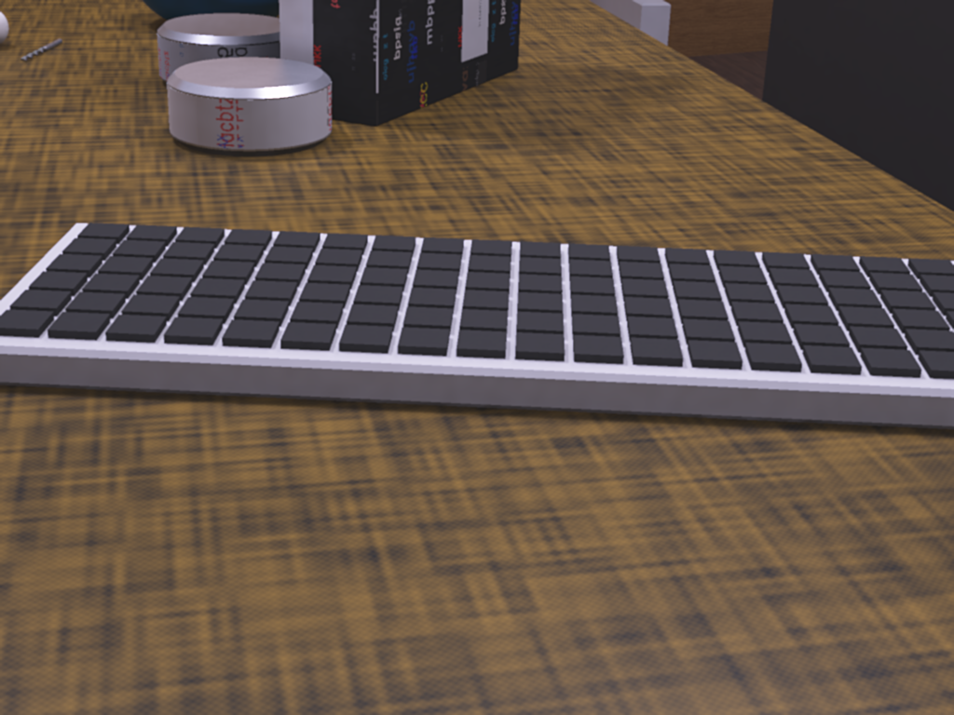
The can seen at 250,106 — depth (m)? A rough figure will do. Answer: about 0.71 m
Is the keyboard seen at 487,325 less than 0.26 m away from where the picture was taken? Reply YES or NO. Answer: NO
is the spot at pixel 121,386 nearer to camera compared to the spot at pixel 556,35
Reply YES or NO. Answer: YES
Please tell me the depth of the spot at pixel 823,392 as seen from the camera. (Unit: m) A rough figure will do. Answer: about 0.45 m
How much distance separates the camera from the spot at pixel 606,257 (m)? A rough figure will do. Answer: about 0.54 m
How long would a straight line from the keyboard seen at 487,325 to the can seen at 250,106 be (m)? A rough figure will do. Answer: about 0.28 m
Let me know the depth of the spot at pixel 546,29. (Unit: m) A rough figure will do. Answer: about 1.08 m
